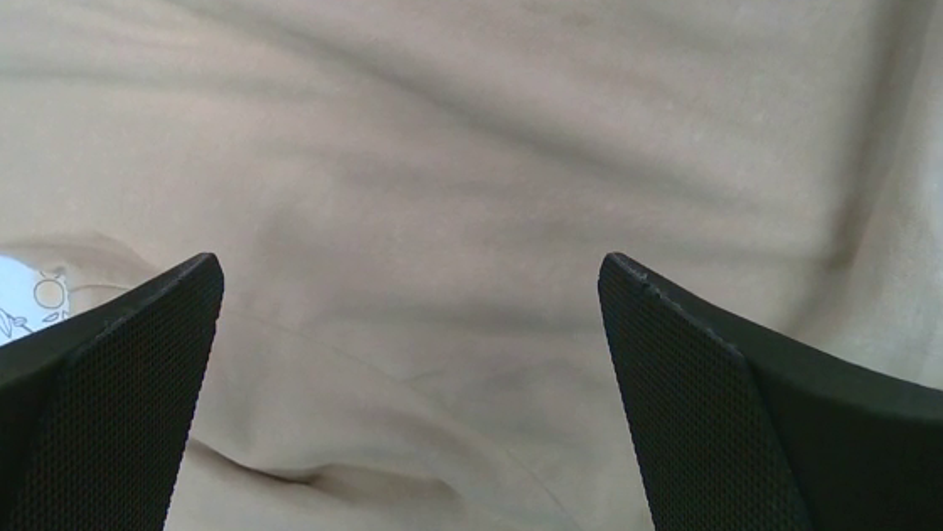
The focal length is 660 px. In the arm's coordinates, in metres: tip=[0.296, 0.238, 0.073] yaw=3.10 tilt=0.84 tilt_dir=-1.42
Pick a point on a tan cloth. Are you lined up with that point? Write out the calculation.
Tan cloth: at (411, 42)
Spot straight below the gripper: (450, 235)
Gap right in the image: about -0.011 m
Gap up in the image: about 0.060 m
Image right, in the arm's axes = (cos(yaw), sin(yaw)) = (cos(3.10), sin(3.10)) = (-0.999, 0.042)
Image up, in the arm's axes = (-sin(yaw), cos(yaw)) = (-0.042, -0.999)
Move = gap right * image right + gap up * image up = -0.011 * (-0.999, 0.042) + 0.060 * (-0.042, -0.999) = (0.008, -0.060) m
Target = tip + move = (0.296, 0.238) + (0.008, -0.060) = (0.304, 0.178) m
Length of the move = sqrt(0.008^2 + (-0.060)^2) = 0.061 m
Lined up (within 0.02 m)? 0.061 >= 0.02, so no
